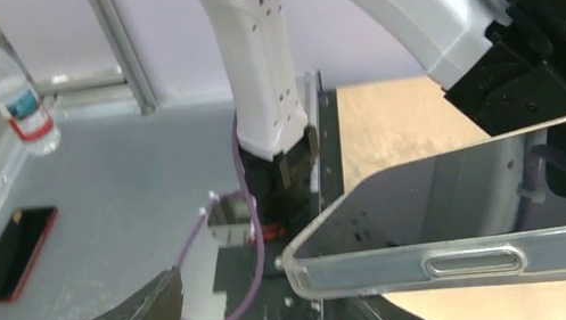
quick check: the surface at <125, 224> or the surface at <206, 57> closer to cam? The surface at <125, 224>
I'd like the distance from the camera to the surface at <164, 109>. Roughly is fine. 860 mm
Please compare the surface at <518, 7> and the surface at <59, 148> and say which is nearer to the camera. The surface at <518, 7>
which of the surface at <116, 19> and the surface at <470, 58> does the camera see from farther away The surface at <116, 19>
